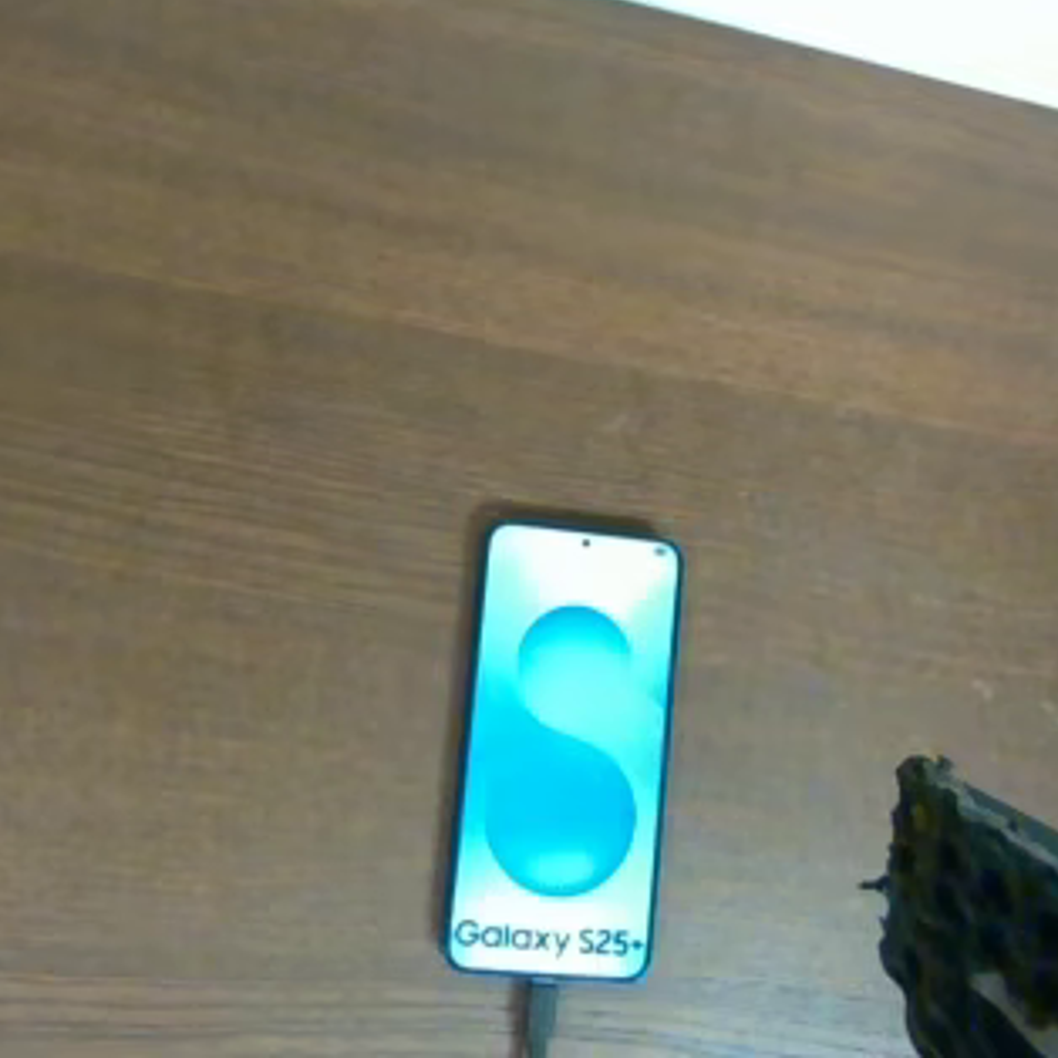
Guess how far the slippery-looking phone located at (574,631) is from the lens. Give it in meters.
Around 0.401 meters.
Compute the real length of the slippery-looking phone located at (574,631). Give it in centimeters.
Around 15.6 centimeters.
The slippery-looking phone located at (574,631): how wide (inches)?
Around 2.9 inches.
